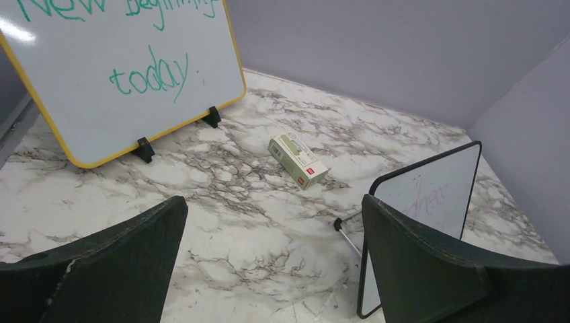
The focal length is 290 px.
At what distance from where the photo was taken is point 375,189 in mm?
332

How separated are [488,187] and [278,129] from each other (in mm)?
618

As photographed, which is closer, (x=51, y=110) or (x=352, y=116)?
(x=51, y=110)

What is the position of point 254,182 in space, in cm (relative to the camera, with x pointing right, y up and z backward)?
(-5.8, -3.1, -51.1)

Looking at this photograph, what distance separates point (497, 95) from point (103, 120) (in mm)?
1062

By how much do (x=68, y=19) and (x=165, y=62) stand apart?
13.2 cm

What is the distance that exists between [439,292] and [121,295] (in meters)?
0.09

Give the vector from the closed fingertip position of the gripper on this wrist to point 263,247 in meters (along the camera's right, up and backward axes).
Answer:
(-0.030, -0.106, -0.288)

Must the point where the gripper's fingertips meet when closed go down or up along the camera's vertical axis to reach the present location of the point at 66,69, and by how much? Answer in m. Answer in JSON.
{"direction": "up", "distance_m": 0.137}

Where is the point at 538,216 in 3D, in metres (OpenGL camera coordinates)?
(0.677, -0.139, -0.777)

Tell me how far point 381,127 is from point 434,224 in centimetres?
38.4

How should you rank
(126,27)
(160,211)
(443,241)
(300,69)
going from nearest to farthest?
1. (443,241)
2. (160,211)
3. (126,27)
4. (300,69)

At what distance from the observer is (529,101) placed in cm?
84.1

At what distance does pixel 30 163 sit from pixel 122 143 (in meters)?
0.12

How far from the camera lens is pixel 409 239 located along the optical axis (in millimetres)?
93

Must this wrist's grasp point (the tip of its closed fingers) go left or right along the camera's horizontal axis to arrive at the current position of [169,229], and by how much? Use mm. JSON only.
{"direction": "left", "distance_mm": 43}

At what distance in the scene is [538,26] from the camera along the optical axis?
744mm

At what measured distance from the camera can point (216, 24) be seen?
0.53 metres

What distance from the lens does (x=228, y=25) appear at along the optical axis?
0.56 metres

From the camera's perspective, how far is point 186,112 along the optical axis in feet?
1.65

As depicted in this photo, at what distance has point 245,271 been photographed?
404mm

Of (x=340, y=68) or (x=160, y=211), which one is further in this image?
(x=340, y=68)

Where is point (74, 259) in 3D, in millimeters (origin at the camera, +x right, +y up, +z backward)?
(-51, -23, -70)

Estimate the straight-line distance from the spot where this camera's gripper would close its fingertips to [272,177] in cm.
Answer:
38.5

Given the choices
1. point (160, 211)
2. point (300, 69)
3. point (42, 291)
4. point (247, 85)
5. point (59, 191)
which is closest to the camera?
point (42, 291)

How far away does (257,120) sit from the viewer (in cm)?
62.4

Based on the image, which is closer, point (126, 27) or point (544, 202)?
point (126, 27)
